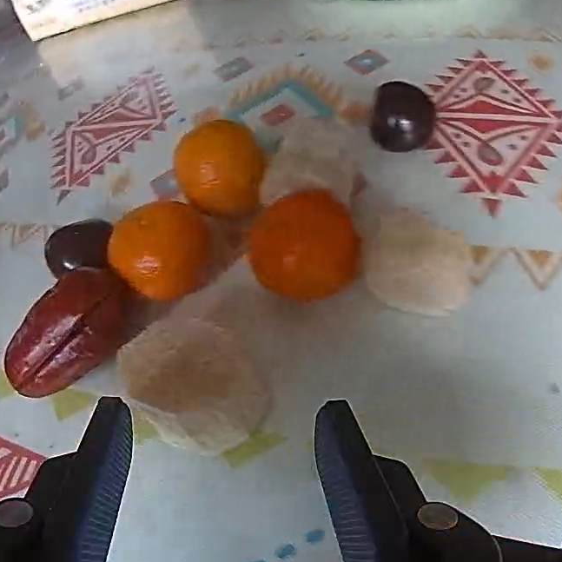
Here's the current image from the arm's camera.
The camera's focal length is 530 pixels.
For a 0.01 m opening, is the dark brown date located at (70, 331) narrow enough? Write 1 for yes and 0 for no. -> 0
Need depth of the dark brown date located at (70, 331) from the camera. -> approximately 0.154 m
